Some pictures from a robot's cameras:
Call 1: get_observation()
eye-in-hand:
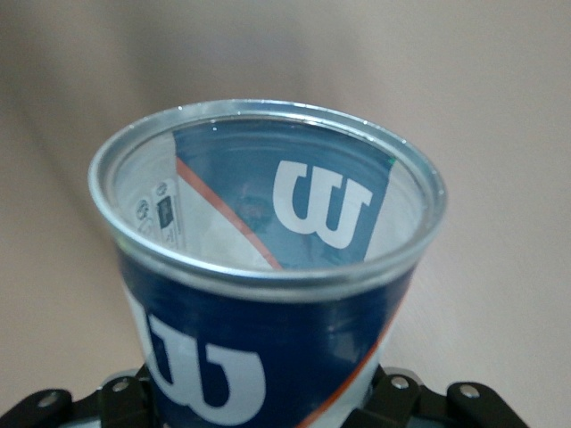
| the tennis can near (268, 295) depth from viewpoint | 8.1 cm |
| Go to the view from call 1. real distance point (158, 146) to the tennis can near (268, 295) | 8.8 cm |
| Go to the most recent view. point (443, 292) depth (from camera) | 22.1 cm |
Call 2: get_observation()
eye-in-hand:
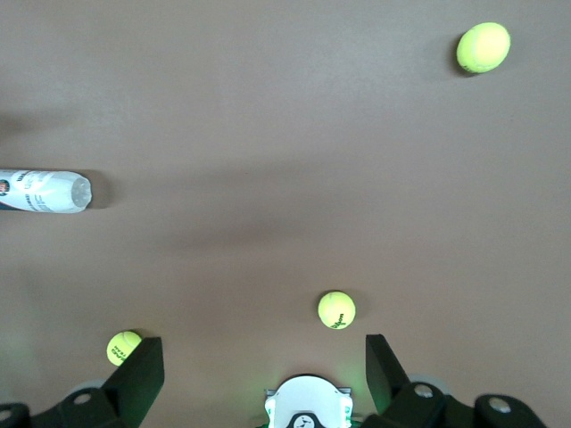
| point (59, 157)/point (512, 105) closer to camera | Point (512, 105) |
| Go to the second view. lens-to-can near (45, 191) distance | 57.7 cm |
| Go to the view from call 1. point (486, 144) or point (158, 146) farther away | Point (486, 144) |
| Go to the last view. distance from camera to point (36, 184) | 58.0 cm |
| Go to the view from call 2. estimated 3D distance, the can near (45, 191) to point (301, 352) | 57.0 cm |
